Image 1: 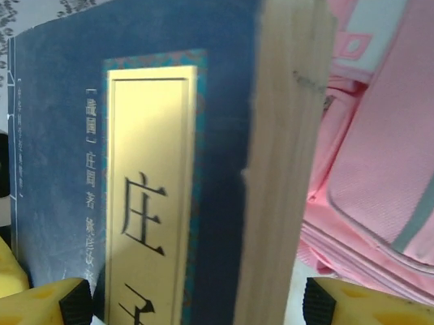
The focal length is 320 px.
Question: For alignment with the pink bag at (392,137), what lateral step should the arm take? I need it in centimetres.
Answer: 14.6 cm to the right

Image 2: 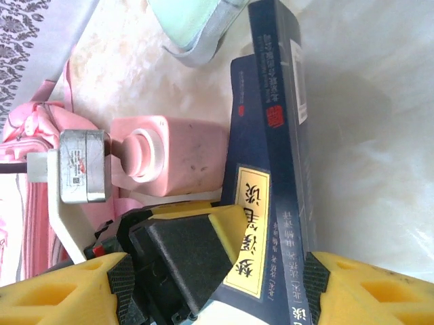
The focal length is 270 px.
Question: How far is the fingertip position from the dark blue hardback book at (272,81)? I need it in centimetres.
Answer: ~8.0 cm

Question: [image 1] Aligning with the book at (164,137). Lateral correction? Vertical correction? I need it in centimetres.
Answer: 0.8 cm to the left and 4.9 cm up

